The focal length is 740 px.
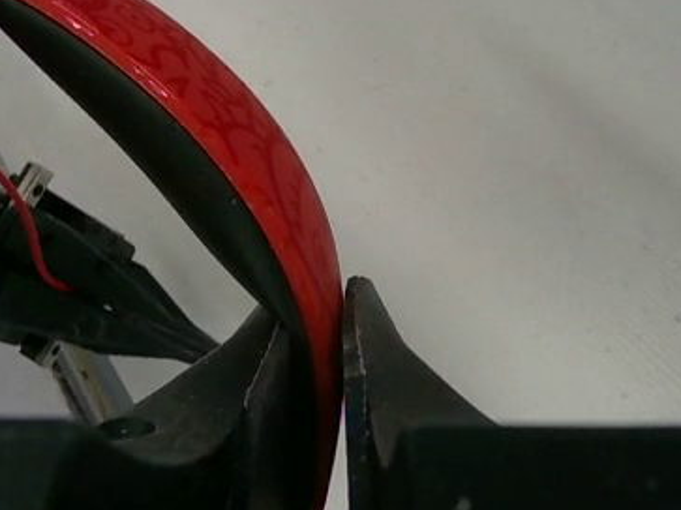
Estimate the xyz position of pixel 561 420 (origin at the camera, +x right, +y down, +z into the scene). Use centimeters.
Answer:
(11.5, 8.5, 38.2)

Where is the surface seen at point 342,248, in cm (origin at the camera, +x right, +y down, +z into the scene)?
(0.2, -0.5, 45.3)

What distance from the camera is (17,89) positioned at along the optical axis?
603 mm

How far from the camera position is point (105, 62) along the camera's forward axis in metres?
0.10

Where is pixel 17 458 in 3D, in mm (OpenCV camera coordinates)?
(-15, 9, 35)

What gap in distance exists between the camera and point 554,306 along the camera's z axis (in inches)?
15.54

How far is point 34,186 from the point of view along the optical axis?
1.092ft

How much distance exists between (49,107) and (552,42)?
39.0 cm

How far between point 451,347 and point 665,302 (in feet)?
0.38

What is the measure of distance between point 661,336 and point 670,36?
168mm

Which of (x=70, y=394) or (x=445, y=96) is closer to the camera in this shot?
(x=445, y=96)

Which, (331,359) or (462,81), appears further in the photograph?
(462,81)

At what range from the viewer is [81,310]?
1.118 ft

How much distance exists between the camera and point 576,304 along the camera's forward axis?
15.38 inches

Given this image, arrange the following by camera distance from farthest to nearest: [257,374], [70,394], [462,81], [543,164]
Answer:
[70,394] → [462,81] → [543,164] → [257,374]

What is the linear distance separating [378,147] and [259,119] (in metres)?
0.35

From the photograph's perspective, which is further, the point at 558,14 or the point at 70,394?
the point at 70,394

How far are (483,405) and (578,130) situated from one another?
163mm

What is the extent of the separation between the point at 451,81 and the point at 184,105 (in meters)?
0.37

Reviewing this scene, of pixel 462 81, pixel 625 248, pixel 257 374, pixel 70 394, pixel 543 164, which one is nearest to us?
pixel 257 374

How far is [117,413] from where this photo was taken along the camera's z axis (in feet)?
1.60

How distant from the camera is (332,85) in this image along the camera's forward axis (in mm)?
482

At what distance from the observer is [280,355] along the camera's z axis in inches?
4.42
